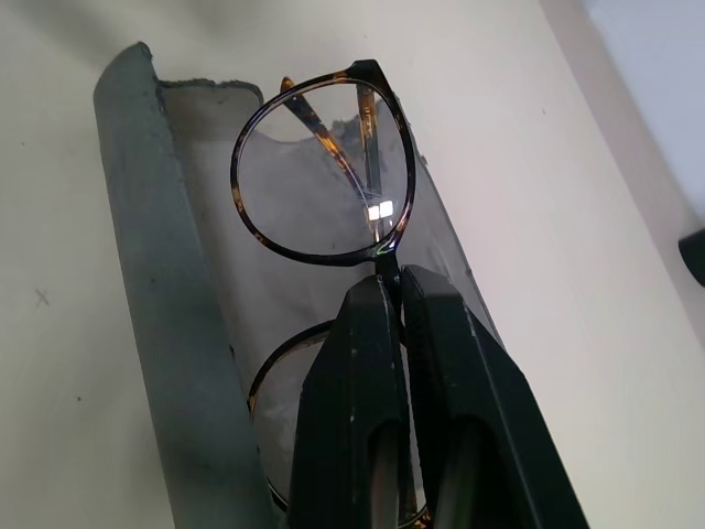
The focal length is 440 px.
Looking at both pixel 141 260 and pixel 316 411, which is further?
pixel 141 260

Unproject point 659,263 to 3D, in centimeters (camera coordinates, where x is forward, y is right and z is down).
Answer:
(41.0, 29.9, 0.0)

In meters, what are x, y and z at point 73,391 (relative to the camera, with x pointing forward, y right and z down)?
(0.112, -0.072, 0.034)

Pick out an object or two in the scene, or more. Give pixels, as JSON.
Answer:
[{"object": "glasses", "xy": [325, 182]}]

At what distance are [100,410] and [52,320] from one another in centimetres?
2.8

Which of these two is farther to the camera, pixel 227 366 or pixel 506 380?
pixel 227 366

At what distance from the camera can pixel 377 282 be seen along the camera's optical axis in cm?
8.9

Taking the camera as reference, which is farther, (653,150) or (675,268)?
(653,150)

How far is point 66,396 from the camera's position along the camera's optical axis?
111mm

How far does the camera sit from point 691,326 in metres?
0.39

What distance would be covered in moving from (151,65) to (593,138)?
0.46 meters

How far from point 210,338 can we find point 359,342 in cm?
4.0

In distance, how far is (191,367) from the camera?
9.4 centimetres

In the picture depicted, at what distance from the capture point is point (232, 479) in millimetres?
86

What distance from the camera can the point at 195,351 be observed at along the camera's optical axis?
0.09 m

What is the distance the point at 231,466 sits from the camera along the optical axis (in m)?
0.09

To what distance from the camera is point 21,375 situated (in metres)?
0.11

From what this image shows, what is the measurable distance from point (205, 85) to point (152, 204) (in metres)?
0.04
